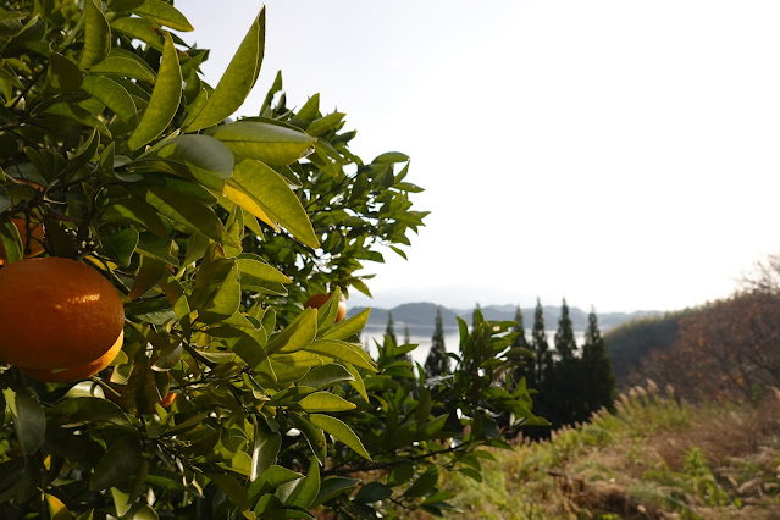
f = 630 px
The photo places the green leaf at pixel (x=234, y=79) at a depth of 364 mm.
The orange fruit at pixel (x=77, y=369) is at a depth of 373 mm.
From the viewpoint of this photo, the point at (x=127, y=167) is 365 mm away.
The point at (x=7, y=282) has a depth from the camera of 366 mm.
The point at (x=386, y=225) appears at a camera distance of 449 mm.
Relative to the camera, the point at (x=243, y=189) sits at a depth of 363 mm.
